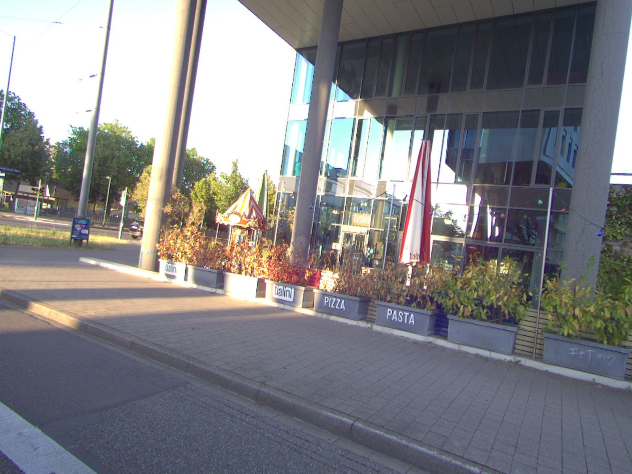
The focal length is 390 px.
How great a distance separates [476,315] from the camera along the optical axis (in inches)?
234

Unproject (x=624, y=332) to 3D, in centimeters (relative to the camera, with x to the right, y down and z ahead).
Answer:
(417, 125, 499)

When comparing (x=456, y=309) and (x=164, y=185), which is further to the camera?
(x=164, y=185)

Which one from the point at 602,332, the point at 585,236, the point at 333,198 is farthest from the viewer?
the point at 333,198

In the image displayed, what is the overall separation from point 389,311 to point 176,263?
20.6ft

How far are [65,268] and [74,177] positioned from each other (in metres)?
56.2

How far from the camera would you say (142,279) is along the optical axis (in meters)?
10.1

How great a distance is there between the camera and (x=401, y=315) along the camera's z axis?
21.5ft

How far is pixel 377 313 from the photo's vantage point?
22.7 ft

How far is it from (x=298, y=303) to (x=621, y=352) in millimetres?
5264

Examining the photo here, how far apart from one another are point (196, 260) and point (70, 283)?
8.31 ft

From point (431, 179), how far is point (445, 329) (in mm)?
4694

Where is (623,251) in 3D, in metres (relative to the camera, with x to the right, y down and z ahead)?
(12.98, 0.60, 15.70)

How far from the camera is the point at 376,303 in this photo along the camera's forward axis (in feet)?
22.6

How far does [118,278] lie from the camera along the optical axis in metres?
9.83

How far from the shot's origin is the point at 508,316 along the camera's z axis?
581 cm

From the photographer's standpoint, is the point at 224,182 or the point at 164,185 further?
the point at 224,182

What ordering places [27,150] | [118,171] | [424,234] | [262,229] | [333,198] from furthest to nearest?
[118,171] → [27,150] → [333,198] → [262,229] → [424,234]

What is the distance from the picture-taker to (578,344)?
511cm

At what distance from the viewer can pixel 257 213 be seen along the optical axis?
12.2 meters

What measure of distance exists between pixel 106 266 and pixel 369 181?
33.9ft

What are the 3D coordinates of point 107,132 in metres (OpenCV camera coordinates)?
(-31.22, -15.10, 61.04)
